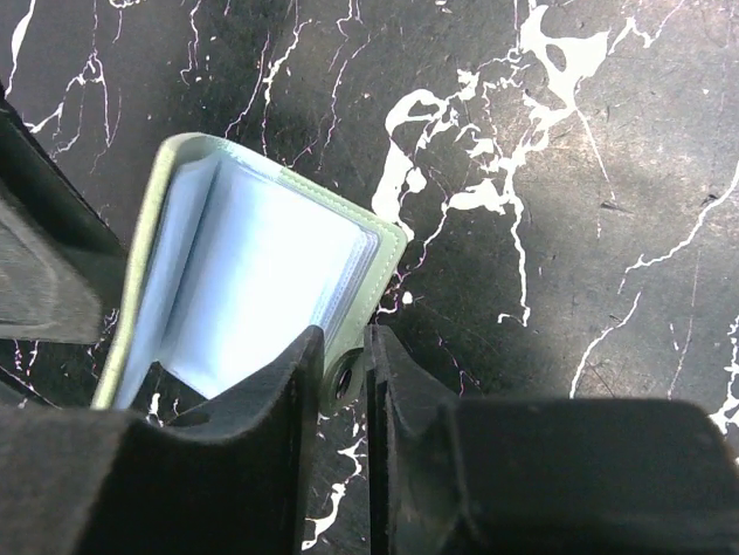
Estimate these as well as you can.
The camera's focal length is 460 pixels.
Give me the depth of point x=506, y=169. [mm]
about 157mm
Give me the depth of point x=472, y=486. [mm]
about 37mm
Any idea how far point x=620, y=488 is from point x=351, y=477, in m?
about 0.178m
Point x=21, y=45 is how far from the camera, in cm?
about 21.4cm
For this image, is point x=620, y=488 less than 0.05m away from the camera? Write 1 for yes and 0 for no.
1
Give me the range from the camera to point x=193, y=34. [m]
about 0.185m
